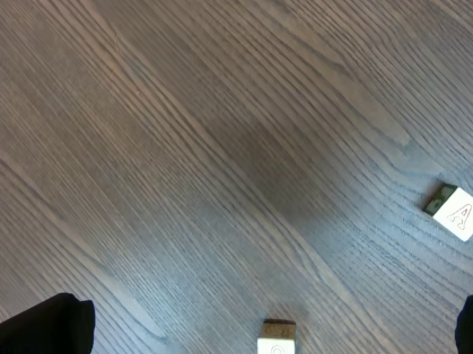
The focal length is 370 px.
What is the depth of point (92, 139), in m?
0.34
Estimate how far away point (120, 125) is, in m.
0.34
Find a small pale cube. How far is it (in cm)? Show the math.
Pixel: (276, 342)
Edge pixels: (257, 347), (294, 347)
Apparent size = 294 − 257 = 37 px
Real size ≈ 3.0 cm
Distance from the camera = focal length × real size / apparent size = 370 × 3.0 / 37 = 30.0 cm
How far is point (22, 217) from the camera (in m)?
0.36
